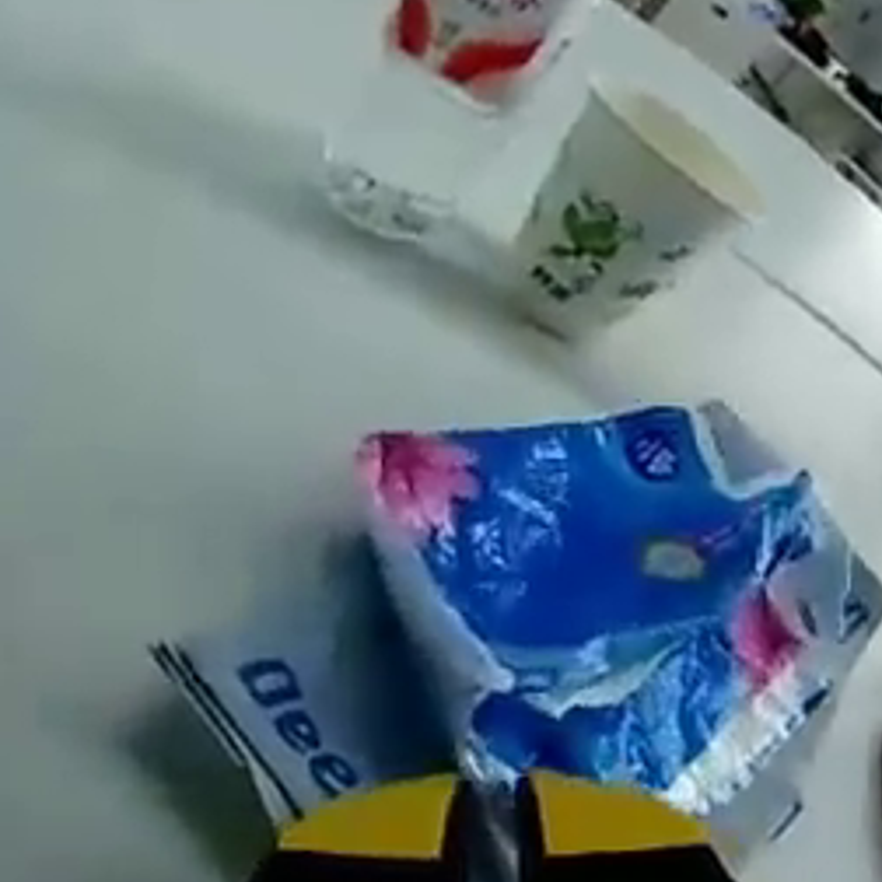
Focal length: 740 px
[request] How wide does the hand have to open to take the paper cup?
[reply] ~55 mm
